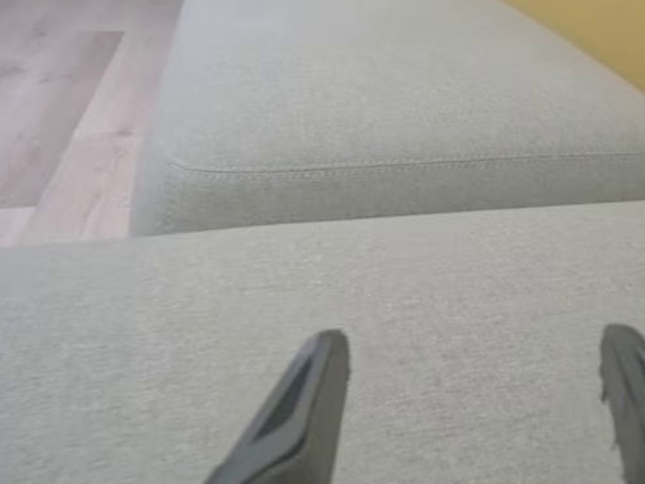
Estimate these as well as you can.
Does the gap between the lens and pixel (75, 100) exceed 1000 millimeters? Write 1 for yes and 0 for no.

1

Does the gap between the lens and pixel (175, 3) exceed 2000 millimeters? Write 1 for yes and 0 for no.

1

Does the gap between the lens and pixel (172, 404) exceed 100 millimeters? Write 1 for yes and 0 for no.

1

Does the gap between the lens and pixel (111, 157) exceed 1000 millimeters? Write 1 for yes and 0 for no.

1

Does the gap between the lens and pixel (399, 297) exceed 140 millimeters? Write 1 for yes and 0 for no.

1

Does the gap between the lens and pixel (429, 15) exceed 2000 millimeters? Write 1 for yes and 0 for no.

0

